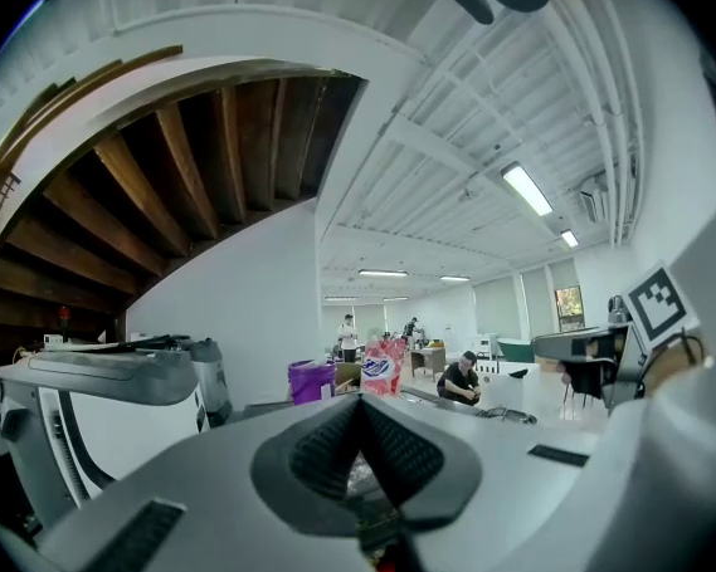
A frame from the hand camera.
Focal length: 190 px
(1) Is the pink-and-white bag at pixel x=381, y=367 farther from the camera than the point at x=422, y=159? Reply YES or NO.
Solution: NO.
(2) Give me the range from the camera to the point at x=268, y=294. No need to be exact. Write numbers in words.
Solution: One hundred forty-nine centimetres.
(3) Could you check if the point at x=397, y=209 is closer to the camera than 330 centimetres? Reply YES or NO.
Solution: YES.
